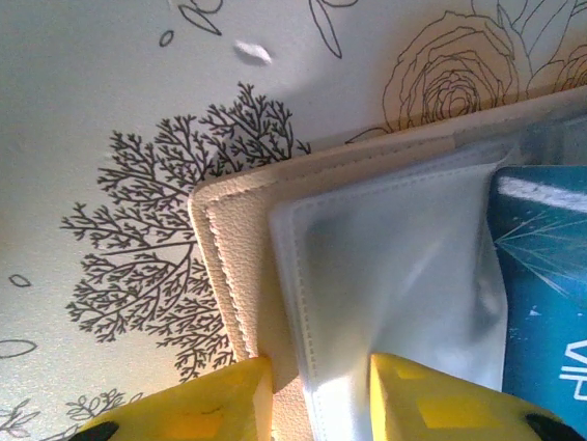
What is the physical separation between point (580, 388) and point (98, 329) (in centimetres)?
11.5

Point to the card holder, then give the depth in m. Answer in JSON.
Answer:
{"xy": [230, 246], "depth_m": 0.081}

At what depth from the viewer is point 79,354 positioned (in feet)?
0.266

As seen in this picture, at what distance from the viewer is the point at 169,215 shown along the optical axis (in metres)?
0.078

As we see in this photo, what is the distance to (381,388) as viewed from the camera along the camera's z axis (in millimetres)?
75

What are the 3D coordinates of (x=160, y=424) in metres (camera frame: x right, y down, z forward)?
(-0.022, 0.034, 0.067)

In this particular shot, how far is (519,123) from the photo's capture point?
0.089 m

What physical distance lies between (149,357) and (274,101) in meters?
0.059

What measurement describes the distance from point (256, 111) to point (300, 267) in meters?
0.031

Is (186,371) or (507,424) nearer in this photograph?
(507,424)

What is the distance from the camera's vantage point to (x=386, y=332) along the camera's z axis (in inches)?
3.61

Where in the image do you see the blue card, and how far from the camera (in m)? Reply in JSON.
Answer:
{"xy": [569, 288], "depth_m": 0.090}

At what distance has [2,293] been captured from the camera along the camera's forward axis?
73mm

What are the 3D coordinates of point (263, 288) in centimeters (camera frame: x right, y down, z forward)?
(-0.6, 1.4, 8.4)

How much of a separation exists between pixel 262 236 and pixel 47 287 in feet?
0.133

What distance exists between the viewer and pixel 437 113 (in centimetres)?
8.9

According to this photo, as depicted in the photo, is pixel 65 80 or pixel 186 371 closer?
pixel 65 80

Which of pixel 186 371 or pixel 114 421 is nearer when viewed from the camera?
pixel 114 421

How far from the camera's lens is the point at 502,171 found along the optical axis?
0.086 meters

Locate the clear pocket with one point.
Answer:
(392, 256)
